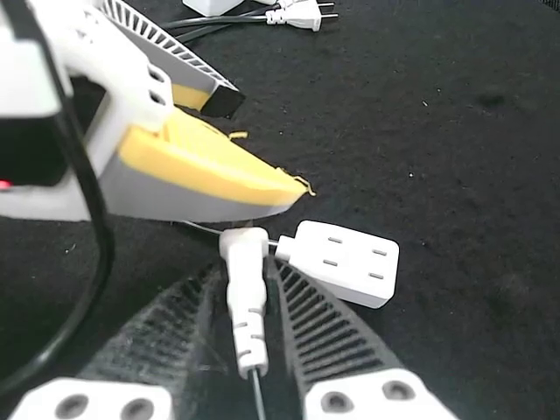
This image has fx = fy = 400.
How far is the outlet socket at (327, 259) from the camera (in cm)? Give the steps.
Real size ≈ 5.6 cm
Opposite edges: (278, 246), (397, 278)
Size in the image = √((397 − 278)² + (278 − 246)²) = 123 px
Distance = focal length × real size ÷ size in the image = 400 × 5.6 ÷ 123 = 18.2 cm
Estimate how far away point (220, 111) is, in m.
0.16
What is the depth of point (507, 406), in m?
0.18
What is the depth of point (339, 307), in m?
0.10
